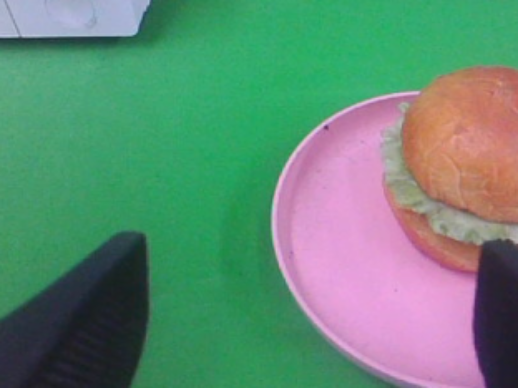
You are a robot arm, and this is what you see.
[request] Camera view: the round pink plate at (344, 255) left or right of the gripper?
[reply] right
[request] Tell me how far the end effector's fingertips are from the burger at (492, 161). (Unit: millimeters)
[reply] 230
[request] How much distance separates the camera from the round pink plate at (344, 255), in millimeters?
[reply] 390
